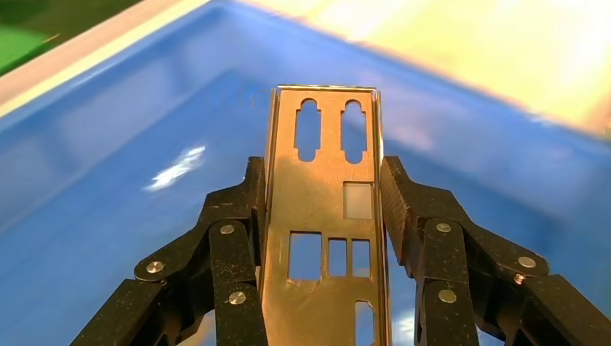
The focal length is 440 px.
<question>Along the viewing direction, how far away is the tray near x=70, y=215? Answer in centimetres.</question>
<answer>30.7 cm</answer>
<question>What is the depth value of the spot at pixel x=218, y=262? Answer in centimetres.</question>
<answer>10.5 cm</answer>
<question>how far apart the spot at pixel x=440, y=144 and the tray near x=70, y=215
Answer in centimetres.</question>
<answer>28.0 cm</answer>
<question>Give me the range from the camera to the spot at pixel x=286, y=223. Answer in centimetres.</question>
<answer>15.7 cm</answer>
<question>Which one is more in the foreground, the spot at pixel x=344, y=176 or the spot at pixel x=108, y=323?</question>
<answer>the spot at pixel x=108, y=323</answer>
